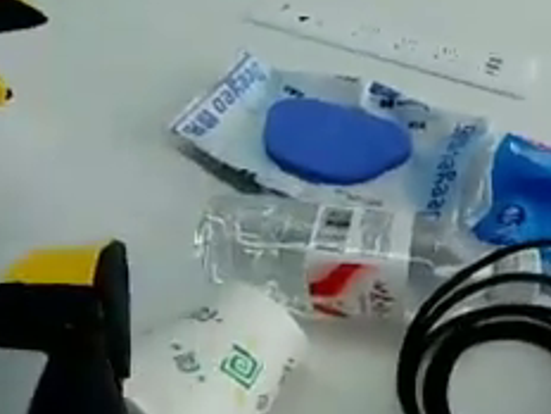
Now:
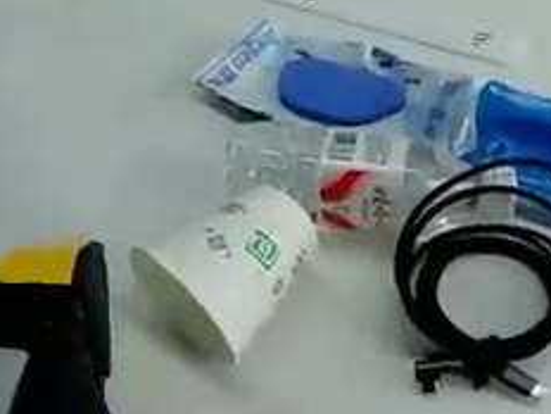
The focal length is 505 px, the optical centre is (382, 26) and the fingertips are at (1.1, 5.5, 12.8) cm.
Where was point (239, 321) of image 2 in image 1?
out of view
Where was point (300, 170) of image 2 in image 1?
[284, 258]
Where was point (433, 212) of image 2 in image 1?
[443, 307]
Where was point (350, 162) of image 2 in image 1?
[343, 253]
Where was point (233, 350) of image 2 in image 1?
out of view
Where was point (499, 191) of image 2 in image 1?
[522, 279]
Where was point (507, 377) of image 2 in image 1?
out of view
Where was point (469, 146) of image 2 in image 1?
[483, 212]
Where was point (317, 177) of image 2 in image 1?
[304, 269]
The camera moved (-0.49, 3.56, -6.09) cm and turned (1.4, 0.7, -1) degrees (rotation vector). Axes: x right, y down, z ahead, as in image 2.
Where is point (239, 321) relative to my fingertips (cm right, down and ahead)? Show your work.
Same point in image 1: out of view, so can't triangulate
Depth ≈ 19.7 cm
Right of the camera ≈ -6.6 cm
Down from the camera ≈ 13.6 cm
Offset = (right, down, depth) − fingertips = (-6.6, 13.6, 19.7) − (1.1, 5.5, 12.8) = (-7.7, 8.1, 6.9) cm
Between the fingers? no
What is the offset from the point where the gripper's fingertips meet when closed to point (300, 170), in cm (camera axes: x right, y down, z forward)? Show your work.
Same point in image 1: (284, 258)
Lens distortion: too large to triangulate
Depth ≈ 28.3 cm
Right of the camera ≈ -4.8 cm
Down from the camera ≈ 8.4 cm
Offset = (right, down, depth) − fingertips = (-4.8, 8.4, 28.3) − (1.1, 5.5, 12.8) = (-5.9, 2.9, 15.5) cm
Between the fingers? no
